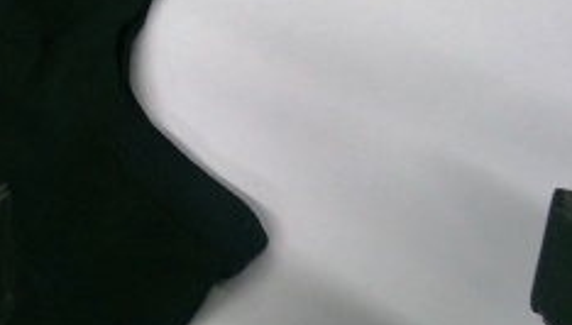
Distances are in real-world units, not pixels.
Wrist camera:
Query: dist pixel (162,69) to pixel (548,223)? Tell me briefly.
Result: About 13.1 cm.
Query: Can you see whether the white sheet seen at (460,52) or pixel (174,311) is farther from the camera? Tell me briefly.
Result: I think the white sheet seen at (460,52).
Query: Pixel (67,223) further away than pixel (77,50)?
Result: No
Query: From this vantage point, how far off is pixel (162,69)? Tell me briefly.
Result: I'd say 18.2 cm.
